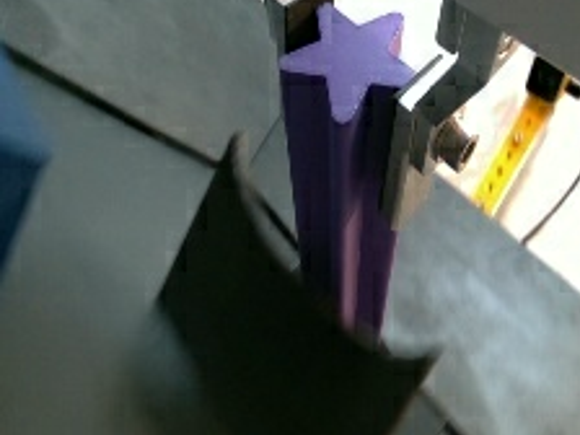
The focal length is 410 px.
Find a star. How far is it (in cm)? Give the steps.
Position in the image: (353, 58)
Edge pixels: (320, 19), (384, 83)
Size in the image = √((384 - 320)² + (83 - 19)²) = 91 px
True size ≈ 2.9 cm
Distance from the camera = focal length × true size / size in the image = 410 × 2.9 / 91 = 13.1 cm
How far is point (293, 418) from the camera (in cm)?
15.4
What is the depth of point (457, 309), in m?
0.396
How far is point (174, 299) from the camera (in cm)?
19.7
